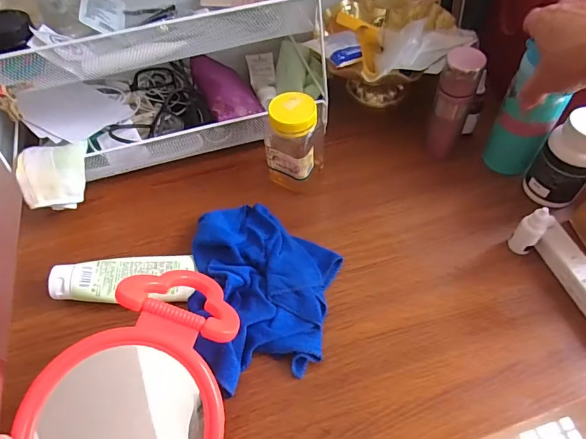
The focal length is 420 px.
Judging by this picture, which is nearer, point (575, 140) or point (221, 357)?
point (221, 357)

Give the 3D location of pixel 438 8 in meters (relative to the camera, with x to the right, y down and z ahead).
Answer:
(0.211, -0.306, 0.603)

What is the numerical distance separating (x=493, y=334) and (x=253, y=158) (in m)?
0.365

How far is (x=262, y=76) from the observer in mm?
645

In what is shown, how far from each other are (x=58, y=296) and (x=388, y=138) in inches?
18.43

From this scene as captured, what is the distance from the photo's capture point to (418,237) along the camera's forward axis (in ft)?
1.643

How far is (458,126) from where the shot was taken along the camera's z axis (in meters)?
0.529

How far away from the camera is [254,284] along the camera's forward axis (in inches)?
17.51

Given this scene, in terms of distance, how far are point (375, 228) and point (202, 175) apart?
0.243 metres

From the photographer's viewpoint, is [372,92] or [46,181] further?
[372,92]

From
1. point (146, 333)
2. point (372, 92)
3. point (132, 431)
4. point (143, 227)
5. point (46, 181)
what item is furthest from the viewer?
point (372, 92)

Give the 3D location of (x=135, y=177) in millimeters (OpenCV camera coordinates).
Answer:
(-212, -56, 566)

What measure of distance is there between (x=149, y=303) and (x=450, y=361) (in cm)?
29.2

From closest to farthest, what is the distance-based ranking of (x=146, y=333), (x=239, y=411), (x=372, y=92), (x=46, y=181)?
(x=146, y=333), (x=239, y=411), (x=46, y=181), (x=372, y=92)

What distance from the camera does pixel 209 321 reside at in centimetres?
36.0

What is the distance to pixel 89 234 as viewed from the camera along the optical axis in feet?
1.722

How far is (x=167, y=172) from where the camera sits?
0.574 meters

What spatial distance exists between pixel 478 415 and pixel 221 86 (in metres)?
0.494

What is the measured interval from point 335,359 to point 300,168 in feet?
0.725

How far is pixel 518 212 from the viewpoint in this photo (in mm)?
512

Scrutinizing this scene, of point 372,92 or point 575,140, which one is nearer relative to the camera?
point 575,140

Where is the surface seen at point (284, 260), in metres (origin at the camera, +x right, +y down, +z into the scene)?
(-0.009, 0.045, 0.458)

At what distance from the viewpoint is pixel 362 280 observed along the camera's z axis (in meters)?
0.466
